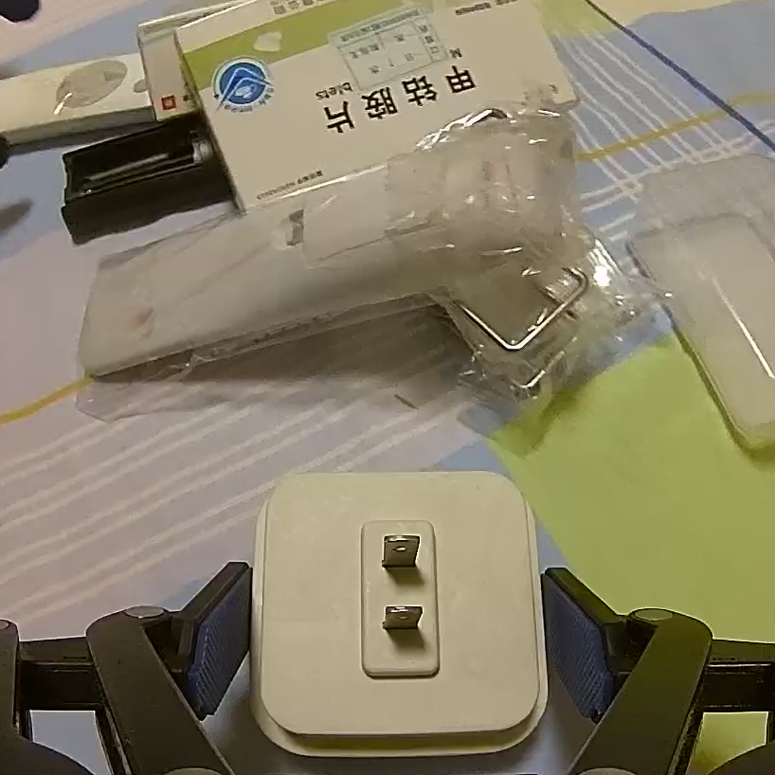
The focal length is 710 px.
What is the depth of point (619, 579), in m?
0.176
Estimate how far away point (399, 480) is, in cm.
13.4
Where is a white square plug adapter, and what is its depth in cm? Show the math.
Location: (398, 592)
Endpoints: (253, 615), (541, 612)
Span in the image = sqrt((541 - 253)^2 + (615 - 612)^2) = 288 px
True span ≈ 5.1 cm
Distance from the camera = focal length * true span / span in the image = 710 * 5.1 / 288 = 12.6 cm
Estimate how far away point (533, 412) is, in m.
0.196
